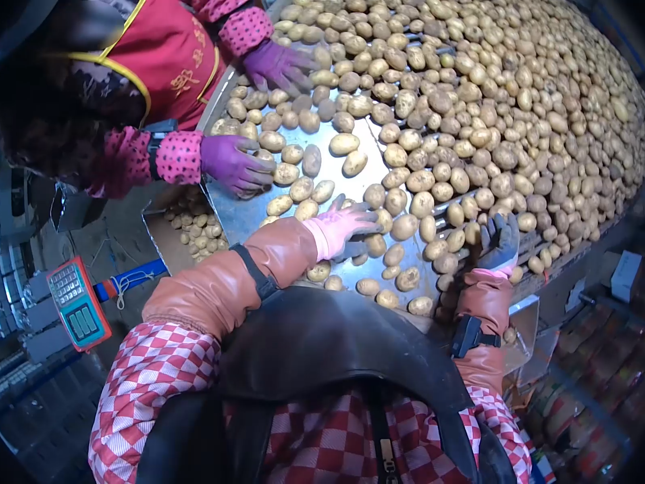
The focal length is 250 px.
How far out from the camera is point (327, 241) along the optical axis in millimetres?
417

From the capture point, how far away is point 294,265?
374 millimetres

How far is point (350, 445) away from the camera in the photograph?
0.368 ft

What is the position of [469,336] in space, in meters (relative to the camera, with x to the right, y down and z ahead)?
(0.239, 0.153, 0.330)

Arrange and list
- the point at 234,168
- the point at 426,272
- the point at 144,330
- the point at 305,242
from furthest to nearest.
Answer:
the point at 426,272
the point at 234,168
the point at 305,242
the point at 144,330

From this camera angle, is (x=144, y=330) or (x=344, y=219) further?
(x=344, y=219)

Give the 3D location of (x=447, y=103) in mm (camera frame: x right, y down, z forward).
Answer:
(268, -297, 421)

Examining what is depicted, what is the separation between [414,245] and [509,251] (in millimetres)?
227

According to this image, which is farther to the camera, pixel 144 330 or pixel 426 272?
pixel 426 272

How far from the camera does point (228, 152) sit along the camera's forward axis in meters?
0.41

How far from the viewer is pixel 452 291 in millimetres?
517

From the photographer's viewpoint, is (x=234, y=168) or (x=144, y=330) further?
(x=234, y=168)

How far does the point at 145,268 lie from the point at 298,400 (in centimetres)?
88.4

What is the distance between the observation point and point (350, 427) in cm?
12.5

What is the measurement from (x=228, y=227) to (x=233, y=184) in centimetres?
14.9

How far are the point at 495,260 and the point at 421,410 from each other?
13.41 inches

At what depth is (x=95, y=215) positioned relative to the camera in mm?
1523

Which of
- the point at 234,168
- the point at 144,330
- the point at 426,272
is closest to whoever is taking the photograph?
the point at 144,330

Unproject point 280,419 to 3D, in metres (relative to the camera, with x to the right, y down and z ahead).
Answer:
(-0.029, 0.123, 0.138)

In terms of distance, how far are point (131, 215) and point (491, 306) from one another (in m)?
2.08

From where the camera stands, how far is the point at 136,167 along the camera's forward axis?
1.092 ft

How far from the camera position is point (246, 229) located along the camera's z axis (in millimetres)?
563

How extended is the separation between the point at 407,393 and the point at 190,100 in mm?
628
